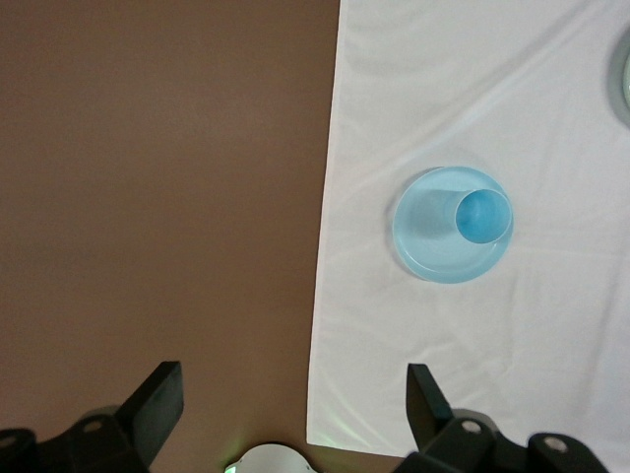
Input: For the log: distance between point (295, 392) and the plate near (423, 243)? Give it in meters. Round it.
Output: ~0.34 m.
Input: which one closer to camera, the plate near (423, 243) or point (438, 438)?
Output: Point (438, 438).
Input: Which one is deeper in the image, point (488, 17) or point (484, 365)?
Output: Point (484, 365).
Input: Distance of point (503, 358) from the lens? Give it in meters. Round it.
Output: ~0.64 m.
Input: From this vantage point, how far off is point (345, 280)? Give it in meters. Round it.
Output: ~0.63 m.
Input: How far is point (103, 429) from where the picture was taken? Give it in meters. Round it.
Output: ~0.10 m.
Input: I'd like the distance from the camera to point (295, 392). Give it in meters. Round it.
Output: ~0.68 m.
